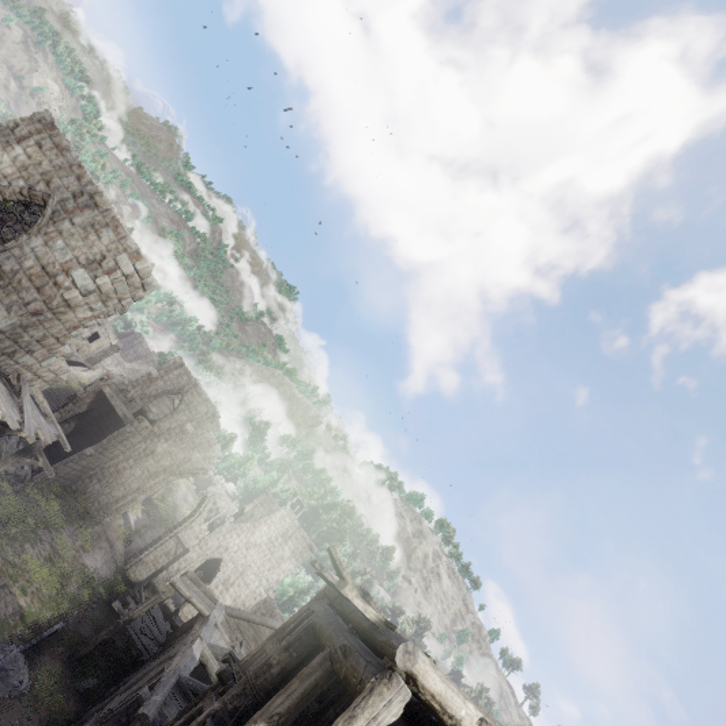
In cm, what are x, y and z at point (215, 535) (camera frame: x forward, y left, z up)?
(3321, 1091, -1267)

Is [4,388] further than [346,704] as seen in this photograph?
Yes

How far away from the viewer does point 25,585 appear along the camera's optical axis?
20.1m

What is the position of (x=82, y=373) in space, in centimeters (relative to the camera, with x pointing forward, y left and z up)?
(5933, 3802, -129)

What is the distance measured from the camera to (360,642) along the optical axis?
24.1 ft

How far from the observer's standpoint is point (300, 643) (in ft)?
31.0

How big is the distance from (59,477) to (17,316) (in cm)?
2126

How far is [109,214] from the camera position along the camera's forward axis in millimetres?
12981

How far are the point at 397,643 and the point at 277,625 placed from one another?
23635 mm

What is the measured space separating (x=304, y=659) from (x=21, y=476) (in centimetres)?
2354

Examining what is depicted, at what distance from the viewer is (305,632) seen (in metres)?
9.55

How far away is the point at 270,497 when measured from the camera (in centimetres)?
4030

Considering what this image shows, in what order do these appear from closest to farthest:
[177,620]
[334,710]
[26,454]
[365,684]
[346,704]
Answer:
[365,684] → [346,704] → [334,710] → [26,454] → [177,620]

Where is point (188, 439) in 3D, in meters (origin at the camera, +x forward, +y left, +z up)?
(34.52, 13.63, -5.83)

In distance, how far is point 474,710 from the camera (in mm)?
5931

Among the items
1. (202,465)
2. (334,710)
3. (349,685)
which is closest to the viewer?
(349,685)

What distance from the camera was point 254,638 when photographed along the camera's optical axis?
25690 millimetres

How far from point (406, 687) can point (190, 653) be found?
12.2 meters

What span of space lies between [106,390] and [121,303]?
1747cm

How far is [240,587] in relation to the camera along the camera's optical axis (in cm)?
3267

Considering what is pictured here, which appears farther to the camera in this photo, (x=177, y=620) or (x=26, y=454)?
(x=177, y=620)

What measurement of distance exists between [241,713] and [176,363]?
3075 centimetres
